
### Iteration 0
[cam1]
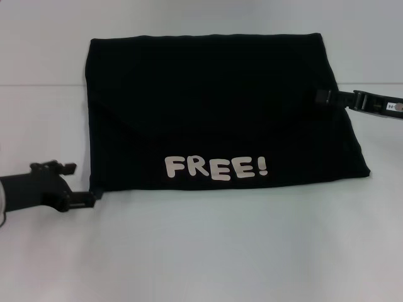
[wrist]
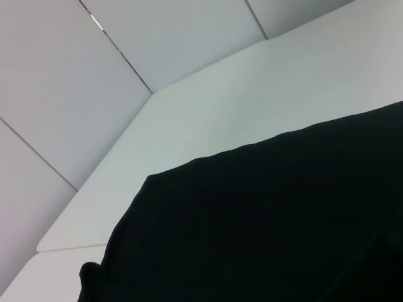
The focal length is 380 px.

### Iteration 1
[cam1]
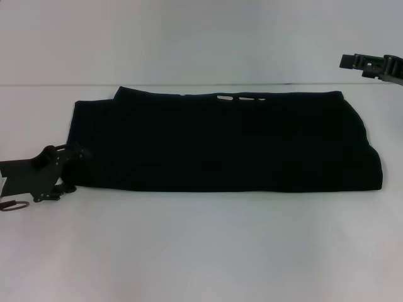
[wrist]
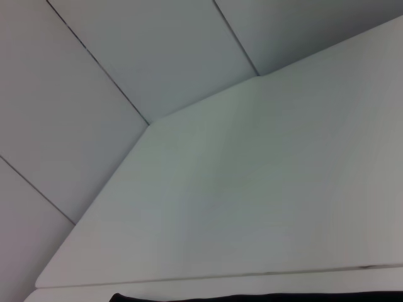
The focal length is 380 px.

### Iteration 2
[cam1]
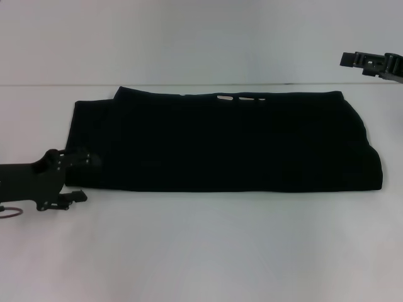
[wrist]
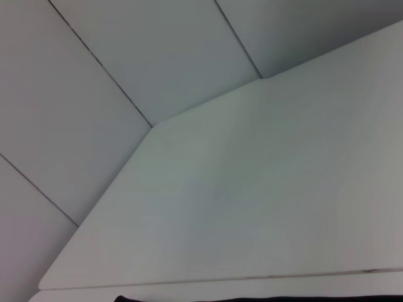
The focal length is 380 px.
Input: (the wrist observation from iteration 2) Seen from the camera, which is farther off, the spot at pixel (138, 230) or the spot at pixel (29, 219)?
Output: Comparing the spot at pixel (138, 230) with the spot at pixel (29, 219), the object at greater depth is the spot at pixel (29, 219).
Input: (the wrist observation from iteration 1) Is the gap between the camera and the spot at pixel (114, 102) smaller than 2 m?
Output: Yes.
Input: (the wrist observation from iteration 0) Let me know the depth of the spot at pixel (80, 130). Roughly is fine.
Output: In camera coordinates, the spot at pixel (80, 130) has a depth of 0.98 m.
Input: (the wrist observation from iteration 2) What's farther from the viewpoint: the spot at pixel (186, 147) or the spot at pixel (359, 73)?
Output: Between the spot at pixel (186, 147) and the spot at pixel (359, 73), the greater distance from the camera belongs to the spot at pixel (186, 147).
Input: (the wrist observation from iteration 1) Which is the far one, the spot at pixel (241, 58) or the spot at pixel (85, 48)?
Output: Between the spot at pixel (241, 58) and the spot at pixel (85, 48), the one lying at greater depth is the spot at pixel (85, 48).
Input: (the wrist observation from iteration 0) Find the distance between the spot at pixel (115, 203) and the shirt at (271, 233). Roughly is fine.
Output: distance from the spot at pixel (115, 203) to the shirt at (271, 233) is roughly 0.40 m
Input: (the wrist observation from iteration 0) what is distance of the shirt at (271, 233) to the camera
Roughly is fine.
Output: Relative to the camera, the shirt at (271, 233) sits at a depth of 0.42 m.
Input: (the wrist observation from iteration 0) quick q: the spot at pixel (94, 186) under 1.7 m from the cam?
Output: Yes.
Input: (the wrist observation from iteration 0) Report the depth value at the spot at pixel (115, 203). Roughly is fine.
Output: From the lens, the spot at pixel (115, 203) is about 0.73 m away.
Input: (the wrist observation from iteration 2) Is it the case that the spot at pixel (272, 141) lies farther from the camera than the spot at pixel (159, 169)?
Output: No.
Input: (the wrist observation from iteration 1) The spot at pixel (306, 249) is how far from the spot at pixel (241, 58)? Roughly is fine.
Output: The spot at pixel (241, 58) and the spot at pixel (306, 249) sit about 0.58 m from each other.
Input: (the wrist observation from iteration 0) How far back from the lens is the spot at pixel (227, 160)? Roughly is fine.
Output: The distance between the camera and the spot at pixel (227, 160) comes out to 0.60 m.
